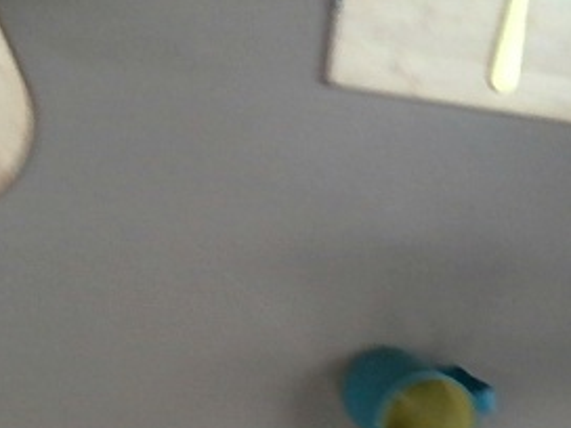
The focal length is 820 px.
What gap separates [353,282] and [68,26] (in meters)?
0.300

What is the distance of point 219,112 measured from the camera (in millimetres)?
641

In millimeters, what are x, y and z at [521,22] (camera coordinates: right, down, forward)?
(194, -157, 673)

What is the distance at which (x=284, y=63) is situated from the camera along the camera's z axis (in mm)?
649

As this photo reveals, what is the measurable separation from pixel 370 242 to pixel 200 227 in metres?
0.143

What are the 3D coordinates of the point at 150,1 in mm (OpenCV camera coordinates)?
(-101, -158, 621)

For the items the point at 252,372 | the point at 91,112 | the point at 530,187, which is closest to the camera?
the point at 91,112

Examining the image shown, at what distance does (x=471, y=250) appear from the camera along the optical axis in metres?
0.704

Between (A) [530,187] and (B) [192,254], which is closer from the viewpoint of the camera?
(B) [192,254]

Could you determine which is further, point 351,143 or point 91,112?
point 351,143

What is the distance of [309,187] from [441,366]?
0.200 metres

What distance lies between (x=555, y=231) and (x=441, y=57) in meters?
0.191

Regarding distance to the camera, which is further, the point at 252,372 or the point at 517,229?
the point at 517,229

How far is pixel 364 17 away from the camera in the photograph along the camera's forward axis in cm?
64.5

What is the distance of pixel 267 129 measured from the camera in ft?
2.137

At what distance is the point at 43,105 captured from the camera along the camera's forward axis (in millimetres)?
609

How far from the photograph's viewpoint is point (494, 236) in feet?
2.325

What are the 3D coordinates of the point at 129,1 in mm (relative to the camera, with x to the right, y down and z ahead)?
(-116, -157, 617)

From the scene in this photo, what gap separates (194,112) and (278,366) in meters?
0.218

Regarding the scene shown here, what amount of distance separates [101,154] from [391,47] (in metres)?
0.241

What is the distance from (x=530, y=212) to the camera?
0.715 meters

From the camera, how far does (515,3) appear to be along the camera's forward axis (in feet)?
2.199

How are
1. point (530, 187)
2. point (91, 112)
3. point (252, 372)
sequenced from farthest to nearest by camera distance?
point (530, 187), point (252, 372), point (91, 112)
